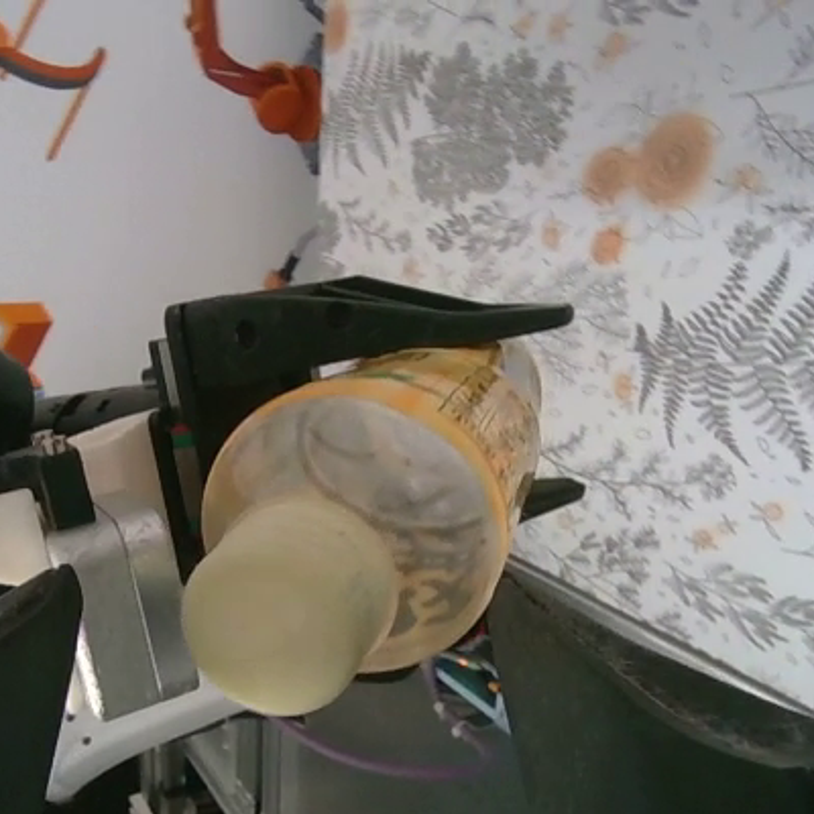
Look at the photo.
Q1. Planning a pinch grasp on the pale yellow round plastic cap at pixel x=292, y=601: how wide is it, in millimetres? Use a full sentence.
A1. To grasp the pale yellow round plastic cap at pixel x=292, y=601, the gripper must open about 33 millimetres.

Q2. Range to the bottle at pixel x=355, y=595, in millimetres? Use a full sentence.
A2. Measured from the camera, the bottle at pixel x=355, y=595 is 116 millimetres away.

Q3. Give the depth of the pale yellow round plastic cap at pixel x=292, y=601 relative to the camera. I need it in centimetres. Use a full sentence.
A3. The estimated depth of the pale yellow round plastic cap at pixel x=292, y=601 from the camera is 11.6 centimetres.

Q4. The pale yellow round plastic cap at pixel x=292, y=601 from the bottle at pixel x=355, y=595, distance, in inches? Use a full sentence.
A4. Taking depth into account, the pale yellow round plastic cap at pixel x=292, y=601 and the bottle at pixel x=355, y=595 are 0.4 inches apart.

